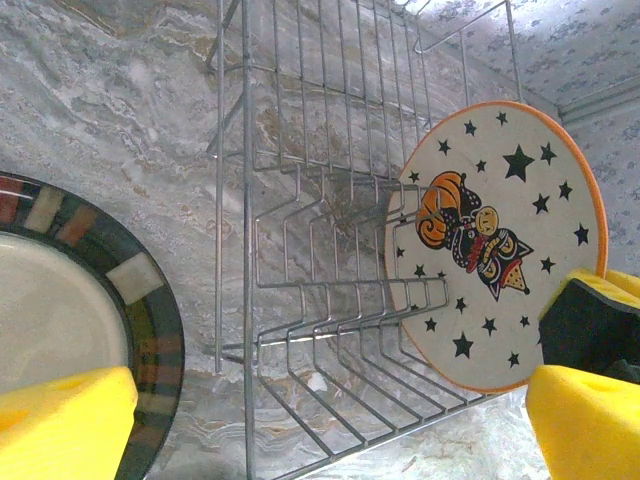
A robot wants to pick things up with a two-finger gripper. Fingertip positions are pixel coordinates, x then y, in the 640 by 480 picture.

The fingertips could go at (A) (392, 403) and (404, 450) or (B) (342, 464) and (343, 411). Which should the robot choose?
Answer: A

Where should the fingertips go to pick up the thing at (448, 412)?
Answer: [[404, 451], [411, 390]]

